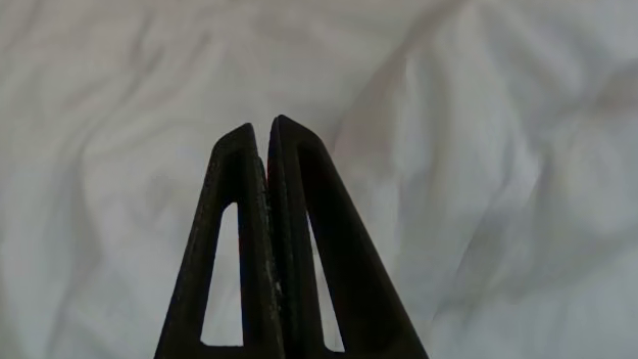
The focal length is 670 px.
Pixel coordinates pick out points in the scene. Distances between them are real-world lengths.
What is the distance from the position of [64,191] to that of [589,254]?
1.267ft

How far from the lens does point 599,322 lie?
21.33 inches

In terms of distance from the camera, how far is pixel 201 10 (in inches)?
28.66

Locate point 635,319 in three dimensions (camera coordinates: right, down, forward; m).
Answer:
(0.233, 0.105, 0.546)

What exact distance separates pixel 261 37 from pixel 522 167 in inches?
12.42

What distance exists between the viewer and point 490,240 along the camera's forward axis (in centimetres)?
47.1

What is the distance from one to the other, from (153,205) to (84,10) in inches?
9.48

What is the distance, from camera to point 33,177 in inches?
16.87

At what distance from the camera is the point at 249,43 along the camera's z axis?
2.131 feet

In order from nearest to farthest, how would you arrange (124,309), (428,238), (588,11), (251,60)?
(124,309), (428,238), (588,11), (251,60)

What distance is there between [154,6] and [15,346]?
368mm

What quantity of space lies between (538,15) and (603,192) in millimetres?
137

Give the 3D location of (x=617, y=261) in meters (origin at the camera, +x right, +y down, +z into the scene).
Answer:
(0.234, 0.066, 0.582)

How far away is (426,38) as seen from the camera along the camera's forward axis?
0.48 metres

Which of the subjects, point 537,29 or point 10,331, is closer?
point 10,331

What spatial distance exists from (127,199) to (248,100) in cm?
17.5

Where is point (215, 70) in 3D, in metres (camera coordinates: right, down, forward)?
(-0.094, -0.098, 0.594)

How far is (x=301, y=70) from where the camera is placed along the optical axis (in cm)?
62.2

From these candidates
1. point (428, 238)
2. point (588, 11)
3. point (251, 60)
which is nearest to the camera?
point (428, 238)

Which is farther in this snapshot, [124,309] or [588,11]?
[588,11]

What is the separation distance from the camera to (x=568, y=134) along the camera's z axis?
0.51 m

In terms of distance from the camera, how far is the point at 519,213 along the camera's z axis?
1.634 feet

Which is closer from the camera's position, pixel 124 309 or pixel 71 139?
pixel 124 309
